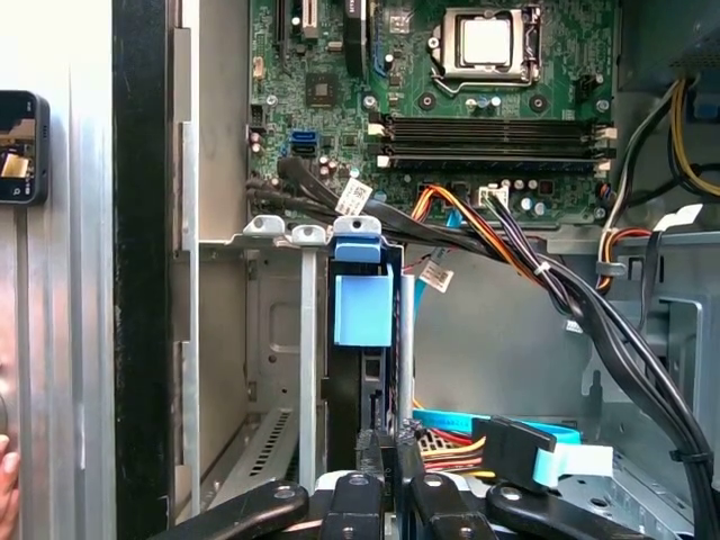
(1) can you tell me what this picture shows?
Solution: it's a view from above into an open desktop computer case, with a green circuit board at the top, bundles of cables across the middle and black gripper fingers at the bottom.
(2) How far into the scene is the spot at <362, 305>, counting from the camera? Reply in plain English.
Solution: Depth: 16.4 cm.
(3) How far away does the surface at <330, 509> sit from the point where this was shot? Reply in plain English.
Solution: The depth is 9.9 cm.
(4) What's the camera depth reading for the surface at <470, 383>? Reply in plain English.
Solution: Roughly 32.6 cm.
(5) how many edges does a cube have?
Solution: a cube has 12 edges.
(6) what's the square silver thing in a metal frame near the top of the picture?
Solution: a computer processor in its socket
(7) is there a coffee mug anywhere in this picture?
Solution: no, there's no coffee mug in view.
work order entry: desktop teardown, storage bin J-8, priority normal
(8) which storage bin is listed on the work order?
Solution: bin J-8
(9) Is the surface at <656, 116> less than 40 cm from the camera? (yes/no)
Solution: Yes
